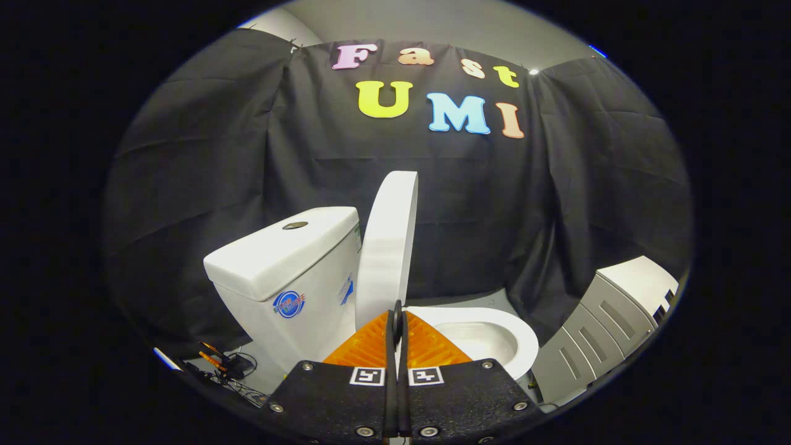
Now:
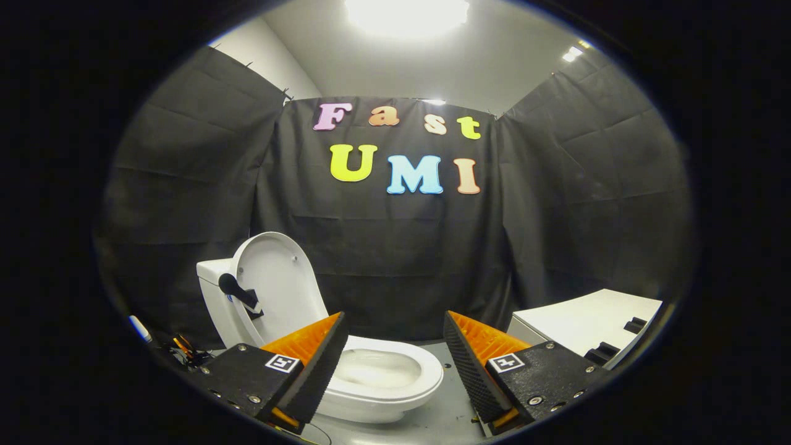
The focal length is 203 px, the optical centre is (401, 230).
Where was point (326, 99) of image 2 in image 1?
[344, 42]
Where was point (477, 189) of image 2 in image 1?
[521, 134]
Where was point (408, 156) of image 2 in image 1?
[449, 94]
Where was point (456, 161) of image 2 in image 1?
[499, 104]
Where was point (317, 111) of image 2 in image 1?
[335, 52]
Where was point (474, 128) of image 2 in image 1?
[512, 78]
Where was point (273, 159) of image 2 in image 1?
[286, 101]
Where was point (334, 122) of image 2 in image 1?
[357, 61]
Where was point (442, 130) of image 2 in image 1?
[481, 74]
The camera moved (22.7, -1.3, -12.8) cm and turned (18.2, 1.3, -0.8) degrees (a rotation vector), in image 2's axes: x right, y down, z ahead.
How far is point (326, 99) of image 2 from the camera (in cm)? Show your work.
In image 1: (344, 42)
Lens distortion: too large to triangulate
Depth ≈ 148.2 cm
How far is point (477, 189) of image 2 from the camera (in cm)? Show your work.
In image 1: (521, 134)
Lens distortion: too large to triangulate
Depth ≈ 132.2 cm
